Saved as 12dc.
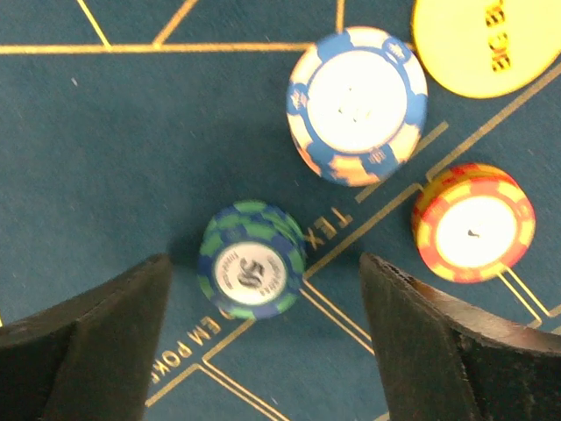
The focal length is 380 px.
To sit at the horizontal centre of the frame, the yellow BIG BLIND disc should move left.
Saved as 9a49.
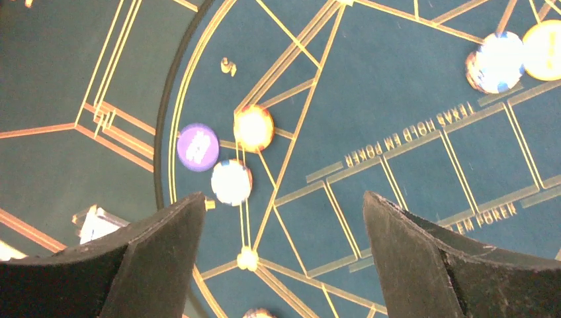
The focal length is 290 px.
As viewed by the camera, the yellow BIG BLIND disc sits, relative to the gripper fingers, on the right.
